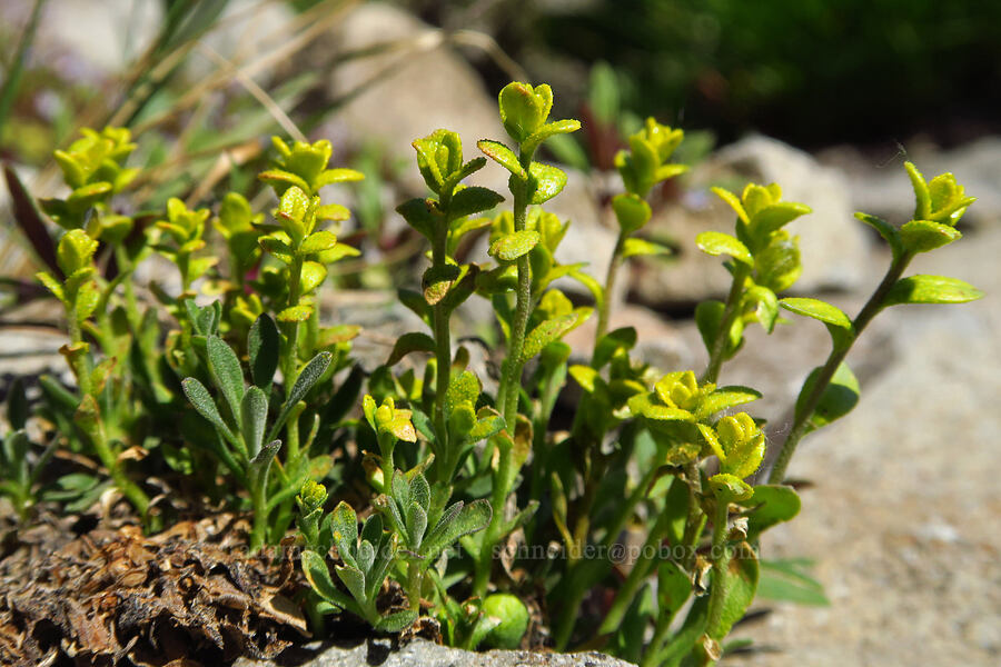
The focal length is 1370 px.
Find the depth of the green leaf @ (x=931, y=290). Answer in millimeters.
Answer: The camera is 240 mm from the green leaf @ (x=931, y=290).
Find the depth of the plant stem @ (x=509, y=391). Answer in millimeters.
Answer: The camera is 255 mm from the plant stem @ (x=509, y=391).
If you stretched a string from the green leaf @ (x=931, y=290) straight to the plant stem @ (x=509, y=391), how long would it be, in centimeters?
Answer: My estimate is 7.7 cm.
